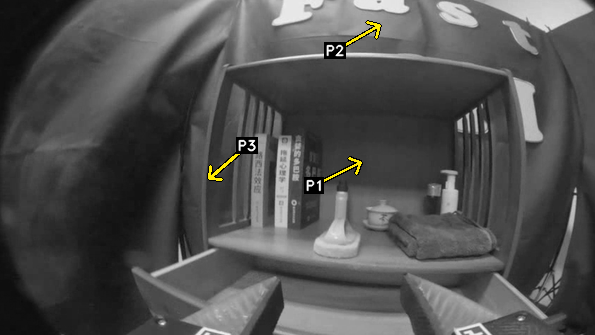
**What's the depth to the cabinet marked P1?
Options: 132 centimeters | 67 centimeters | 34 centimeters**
67 centimeters

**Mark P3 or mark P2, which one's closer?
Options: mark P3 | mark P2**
mark P3

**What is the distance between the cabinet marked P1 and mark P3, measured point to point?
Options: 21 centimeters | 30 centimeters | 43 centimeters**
43 centimeters

